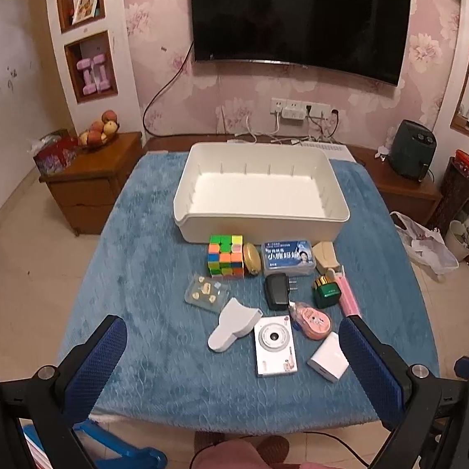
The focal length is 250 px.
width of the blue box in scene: 8.5 cm.
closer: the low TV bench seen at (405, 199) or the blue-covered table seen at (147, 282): The blue-covered table.
